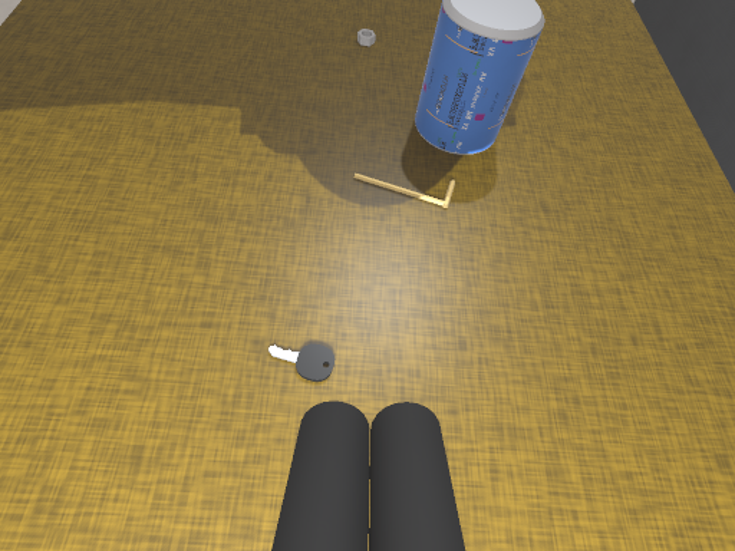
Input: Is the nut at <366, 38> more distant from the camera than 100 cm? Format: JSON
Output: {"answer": false}
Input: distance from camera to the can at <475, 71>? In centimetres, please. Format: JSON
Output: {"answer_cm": 33.9}
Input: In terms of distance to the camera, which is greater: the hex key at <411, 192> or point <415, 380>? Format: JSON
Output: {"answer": "hex key at <411, 192>"}
